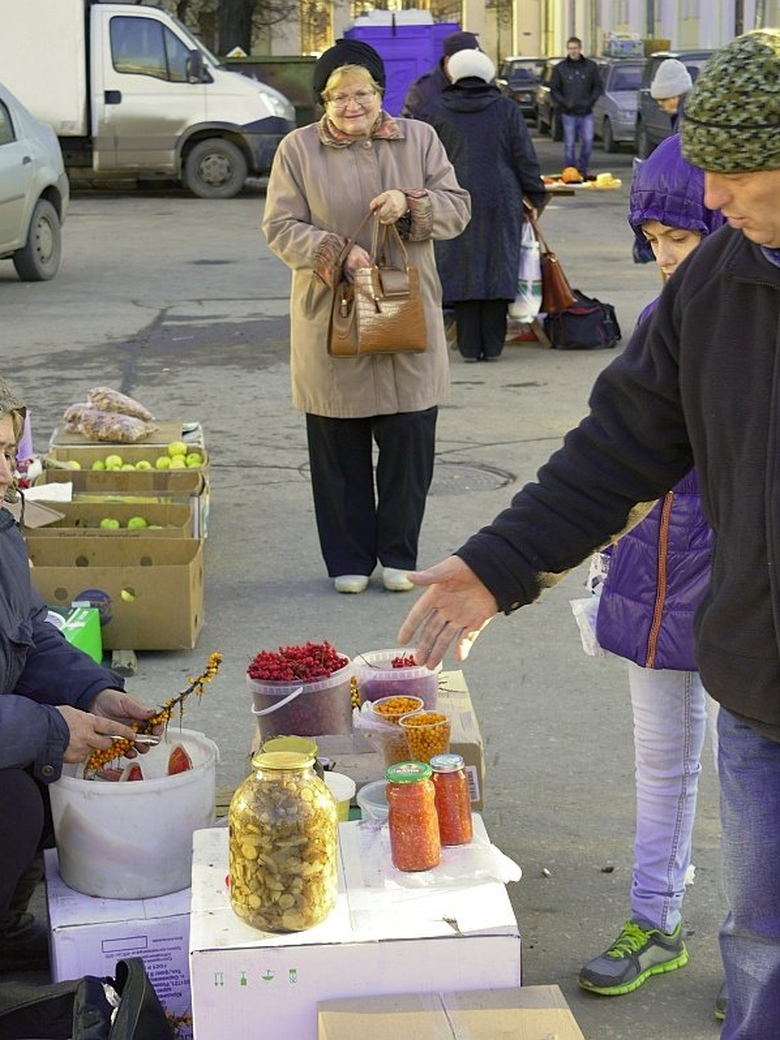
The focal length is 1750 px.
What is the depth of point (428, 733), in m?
3.787
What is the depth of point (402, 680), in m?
4.164
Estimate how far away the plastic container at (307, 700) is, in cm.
419.1
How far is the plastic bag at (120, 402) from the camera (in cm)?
724.6
